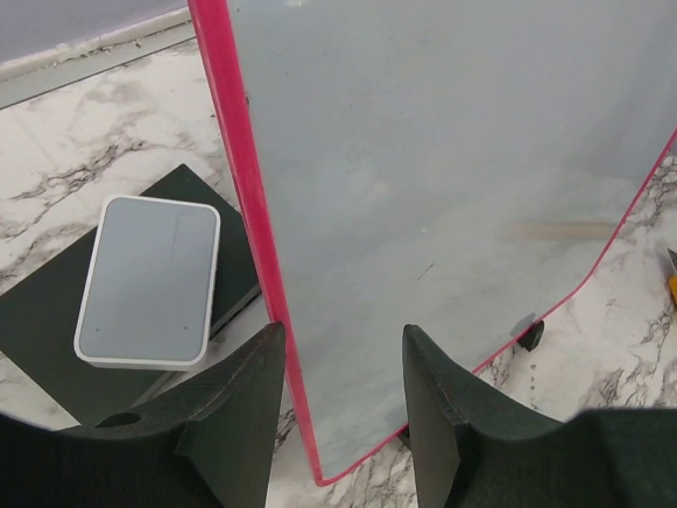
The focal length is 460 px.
Input: Assuming the gripper does not move, does the whiteboard at (457, 146) need to slide leftward to line up with it?
(A) No (B) Yes
Output: B
Input: In comparison with the whiteboard at (457, 146), is the white-rimmed grey block at (146, 305) positioned left or right in the photo?
(A) right (B) left
Output: B
Input: If the robot picked up the whiteboard at (457, 146), which way would it have to carry it in the image to reach the white-rimmed grey block at (146, 305), down or up?
(A) up (B) down
Output: B
Input: If the robot picked up the white-rimmed grey block at (146, 305) and carried it to the whiteboard at (457, 146), would that object end up farther from the camera or closer to it than where it started?
(A) closer (B) farther
Output: A
